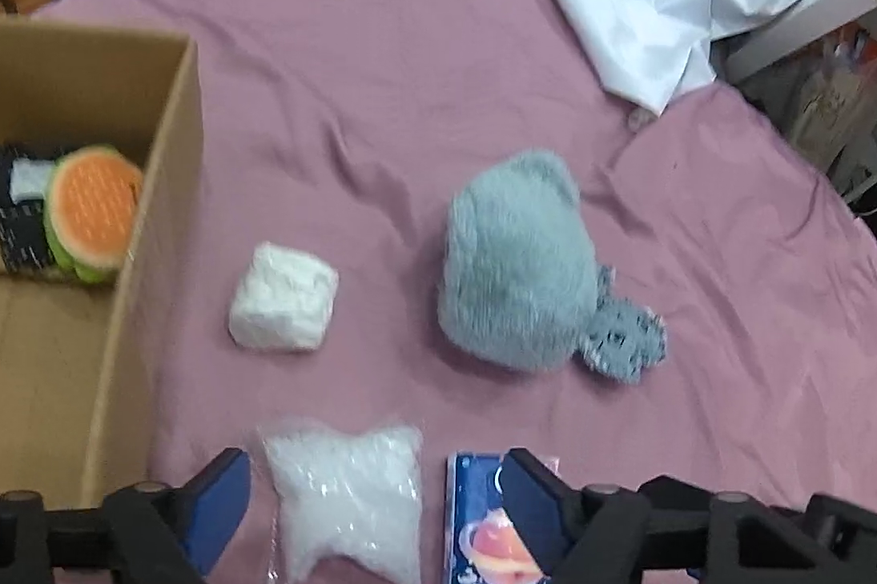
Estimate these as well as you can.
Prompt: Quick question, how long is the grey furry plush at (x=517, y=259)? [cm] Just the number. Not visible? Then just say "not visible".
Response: 10.1

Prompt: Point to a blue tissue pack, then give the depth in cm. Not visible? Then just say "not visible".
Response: (x=493, y=537), 22.8 cm

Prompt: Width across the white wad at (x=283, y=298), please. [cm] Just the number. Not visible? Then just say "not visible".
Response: 4.3

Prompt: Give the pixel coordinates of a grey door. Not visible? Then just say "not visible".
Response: not visible

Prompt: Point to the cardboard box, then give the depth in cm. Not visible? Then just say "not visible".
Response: (x=162, y=168), 18.7 cm

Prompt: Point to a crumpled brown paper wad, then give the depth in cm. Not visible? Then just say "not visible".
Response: not visible

